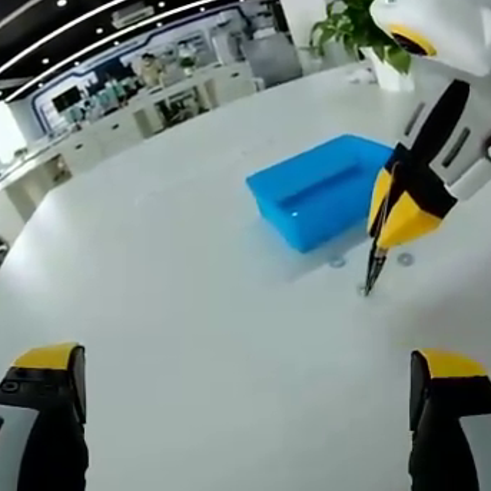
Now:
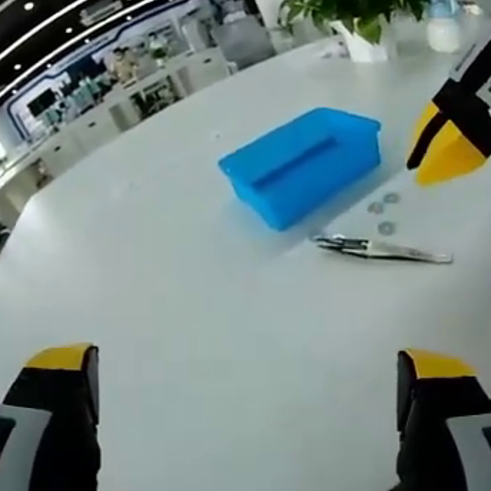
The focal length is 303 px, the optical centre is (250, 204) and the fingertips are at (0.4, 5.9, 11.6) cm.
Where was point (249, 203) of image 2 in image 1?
[273, 223]
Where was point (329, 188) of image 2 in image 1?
[353, 215]
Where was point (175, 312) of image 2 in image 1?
[190, 323]
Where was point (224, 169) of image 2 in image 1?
[250, 187]
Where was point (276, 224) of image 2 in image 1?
[299, 245]
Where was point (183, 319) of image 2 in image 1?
[198, 331]
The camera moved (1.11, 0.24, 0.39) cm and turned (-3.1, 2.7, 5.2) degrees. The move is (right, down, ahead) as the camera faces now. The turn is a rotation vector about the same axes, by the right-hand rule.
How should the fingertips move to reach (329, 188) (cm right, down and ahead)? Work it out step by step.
In image 1: (353, 215)
Lens distortion: small
Corrected for the turn = (353, 215) rotated by (3.1, -2.7, -5.2) degrees = (337, 190)
Shift in x = 337 - 329 = 8 px, too small to triangulate
Estimated depth ≈ 31.6 cm
Right of the camera ≈ 8.5 cm
Down from the camera ≈ -1.8 cm
From the fingertips = (right, down, depth) - fingertips = (8.5, -1.8, 31.6) - (0.4, 5.9, 11.6) = (8.1, -7.7, 20.0) cm
Would closing now pinch that exact spot? no
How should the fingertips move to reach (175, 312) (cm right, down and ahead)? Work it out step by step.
In image 1: (190, 323)
Lens distortion: too large to triangulate
Estimated depth ≈ 27.7 cm
Right of the camera ≈ -7.4 cm
Down from the camera ≈ 10.6 cm
From the fingertips = (right, down, depth) - fingertips = (-7.4, 10.6, 27.7) - (0.4, 5.9, 11.6) = (-7.8, 4.7, 16.1) cm
Would closing now pinch that exact spot? no
